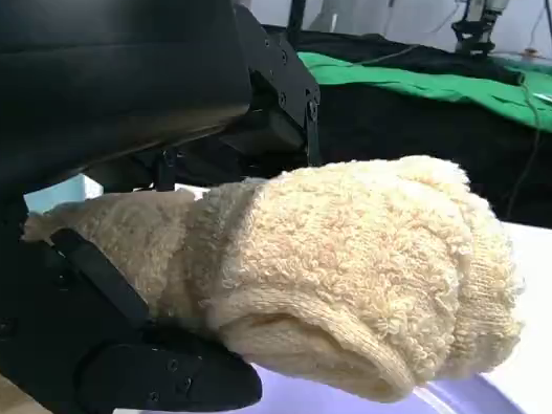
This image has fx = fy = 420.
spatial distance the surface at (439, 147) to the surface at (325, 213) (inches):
27
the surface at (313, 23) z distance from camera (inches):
71
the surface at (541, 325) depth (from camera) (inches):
12
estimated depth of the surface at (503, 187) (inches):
29
